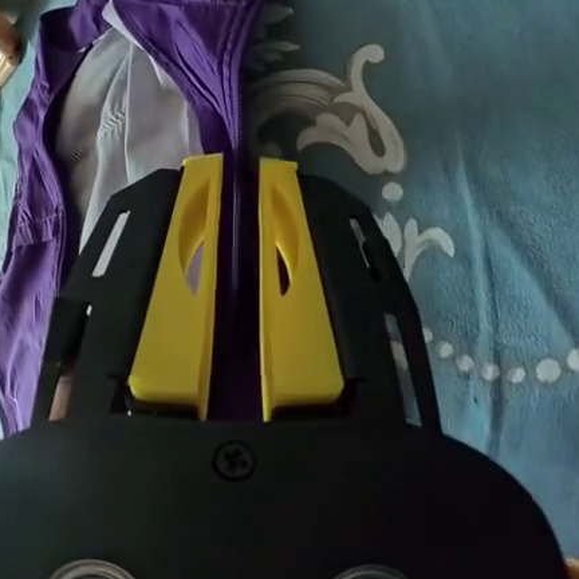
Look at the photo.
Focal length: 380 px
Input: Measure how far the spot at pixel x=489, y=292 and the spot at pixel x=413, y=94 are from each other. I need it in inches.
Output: 4.4 inches
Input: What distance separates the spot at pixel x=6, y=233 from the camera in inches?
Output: 23.6 inches
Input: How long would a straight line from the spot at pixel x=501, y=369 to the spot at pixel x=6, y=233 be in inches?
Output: 30.9 inches
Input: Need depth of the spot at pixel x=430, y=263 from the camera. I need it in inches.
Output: 7.7 inches
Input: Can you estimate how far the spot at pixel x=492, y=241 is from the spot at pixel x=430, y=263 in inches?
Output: 1.3 inches
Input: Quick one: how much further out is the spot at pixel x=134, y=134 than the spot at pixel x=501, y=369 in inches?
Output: 3.4 inches
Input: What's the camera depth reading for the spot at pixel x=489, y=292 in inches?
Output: 7.1 inches
